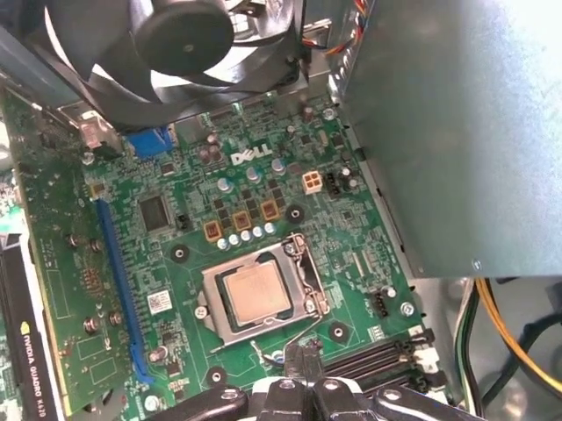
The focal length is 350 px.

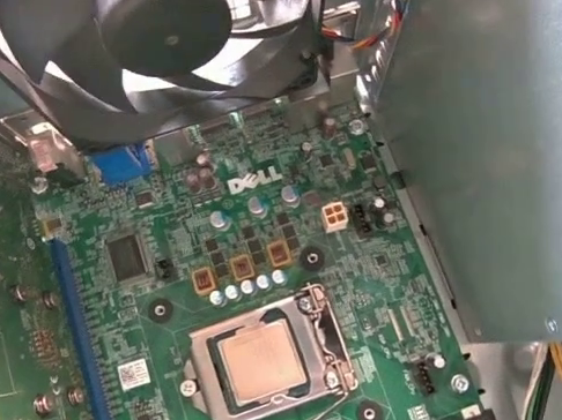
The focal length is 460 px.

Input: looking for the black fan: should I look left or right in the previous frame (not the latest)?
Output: Left
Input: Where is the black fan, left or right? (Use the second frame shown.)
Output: Left
